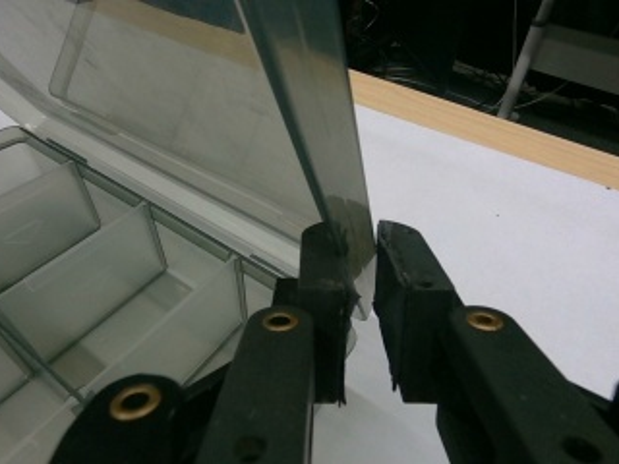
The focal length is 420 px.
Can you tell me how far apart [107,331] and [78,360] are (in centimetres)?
1.5

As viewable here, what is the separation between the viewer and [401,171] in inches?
10.28

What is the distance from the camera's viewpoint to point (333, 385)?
0.08 m

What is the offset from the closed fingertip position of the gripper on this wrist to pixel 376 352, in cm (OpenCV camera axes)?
(1.6, 4.1, 5.9)

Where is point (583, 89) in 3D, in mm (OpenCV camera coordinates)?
(1091, -567, 1635)

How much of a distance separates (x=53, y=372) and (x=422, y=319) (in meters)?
0.15

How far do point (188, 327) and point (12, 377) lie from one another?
67 millimetres

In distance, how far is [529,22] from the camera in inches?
60.14

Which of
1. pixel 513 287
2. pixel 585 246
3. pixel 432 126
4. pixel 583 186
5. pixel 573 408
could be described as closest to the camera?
pixel 573 408

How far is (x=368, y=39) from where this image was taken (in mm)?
1832

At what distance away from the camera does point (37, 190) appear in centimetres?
18.1

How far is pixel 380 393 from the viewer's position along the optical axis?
0.16 metres

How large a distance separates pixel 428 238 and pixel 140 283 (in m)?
0.14

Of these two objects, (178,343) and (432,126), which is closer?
(178,343)

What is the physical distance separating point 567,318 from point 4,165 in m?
0.28

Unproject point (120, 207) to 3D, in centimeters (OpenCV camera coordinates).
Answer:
(-8.3, -1.1, 18.8)

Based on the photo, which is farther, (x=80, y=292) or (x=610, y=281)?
(x=610, y=281)

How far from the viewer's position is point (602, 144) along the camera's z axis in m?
1.50

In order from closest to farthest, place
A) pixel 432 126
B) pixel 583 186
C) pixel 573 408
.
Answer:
pixel 573 408 → pixel 583 186 → pixel 432 126

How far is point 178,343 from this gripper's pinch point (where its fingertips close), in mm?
70

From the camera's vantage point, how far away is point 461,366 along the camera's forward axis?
62 mm

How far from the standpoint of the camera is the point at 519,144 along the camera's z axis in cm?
33.4

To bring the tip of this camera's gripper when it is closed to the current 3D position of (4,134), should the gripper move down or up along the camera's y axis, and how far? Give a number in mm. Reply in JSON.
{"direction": "up", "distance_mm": 55}

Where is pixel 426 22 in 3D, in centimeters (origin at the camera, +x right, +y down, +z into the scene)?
(44.5, -79.8, 157.8)

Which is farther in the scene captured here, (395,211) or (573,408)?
(395,211)

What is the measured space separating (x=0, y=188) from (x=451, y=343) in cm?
22.8

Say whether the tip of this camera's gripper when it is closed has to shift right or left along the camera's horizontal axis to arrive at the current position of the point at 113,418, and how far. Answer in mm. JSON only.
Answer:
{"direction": "left", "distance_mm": 36}
